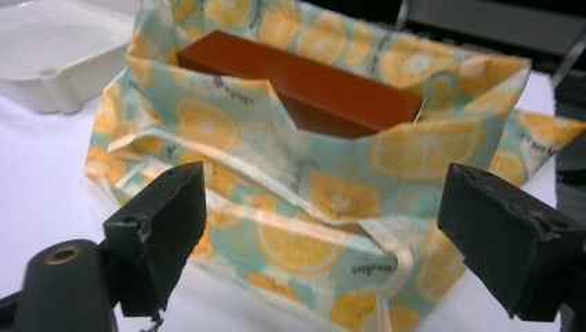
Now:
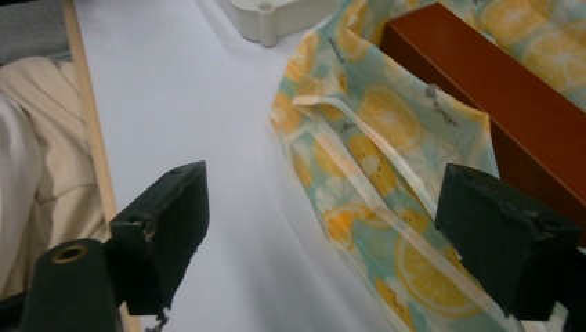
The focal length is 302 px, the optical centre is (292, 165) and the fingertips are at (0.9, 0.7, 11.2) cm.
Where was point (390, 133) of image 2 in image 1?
[214, 139]
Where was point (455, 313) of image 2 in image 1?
[328, 264]
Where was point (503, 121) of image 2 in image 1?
[286, 87]
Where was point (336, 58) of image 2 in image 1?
[139, 94]
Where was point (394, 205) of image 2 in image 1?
[241, 198]
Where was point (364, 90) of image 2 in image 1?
[175, 112]
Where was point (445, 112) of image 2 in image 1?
[238, 93]
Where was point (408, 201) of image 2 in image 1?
[252, 189]
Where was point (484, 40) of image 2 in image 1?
[265, 47]
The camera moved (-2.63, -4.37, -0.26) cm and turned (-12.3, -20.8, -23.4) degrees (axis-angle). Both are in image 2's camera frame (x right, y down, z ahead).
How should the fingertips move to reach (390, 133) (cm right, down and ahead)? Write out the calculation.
Match in image 1: (214, 139)
Lens distortion: small
With the camera's turn undone = (214, 139) rotated by (12.3, 20.8, 23.4) degrees = (353, 66)
Parallax in y = 66 - 133 = -67 px
Pixels from centre = 66 - 165 = -99 px
Depth = (focal length · move down - pixels from centre · move ahead) / parallax = (302 · (-4.37) - (-99) · (-0.26)) / (-67) = (-1319.74 - 25.74) / (-67) = -1345.48 / (-67) = 20.1 cm
Right of the camera = (x - centre x) · depth / focal length = (390 - 292) · 20.1 / 302 = 6.5 cm
Down from the camera = (y - centre y) · depth / focal length = (133 - 165) · 20.1 / 302 = -2.1 cm
Offset = (right, down, depth) - fingertips = (6.5, -2.1, 20.1) - (0.9, 0.7, 11.2) = (5.6, -2.8, 8.9) cm
Is that point where the fingertips would close? no
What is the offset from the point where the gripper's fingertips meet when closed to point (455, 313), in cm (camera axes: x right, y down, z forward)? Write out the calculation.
Match in image 1: (328, 264)
Lens distortion: small
With the camera's turn undone = (328, 264) rotated by (12.3, 20.8, 23.4) degrees = (408, 232)
Parallax in y = 232 - 313 = -81 px
Pixels from centre = 232 - 165 = 67 px
Depth = (focal length · move down - pixels from centre · move ahead) / parallax = (302 · (-4.37) - 67 · (-0.26)) / (-81) = (-1319.74 - (-17.42)) / (-81) = -1302.32 / (-81) = 16.1 cm
Right of the camera = (x - centre x) · depth / focal length = (455 - 292) · 16.1 / 302 = 8.7 cm
Down from the camera = (y - centre y) · depth / focal length = (313 - 165) · 16.1 / 302 = 7.9 cm
Offset = (right, down, depth) - fingertips = (8.7, 7.9, 16.1) - (0.9, 0.7, 11.2) = (7.8, 7.2, 4.9) cm
Is that point where the fingertips would close? no
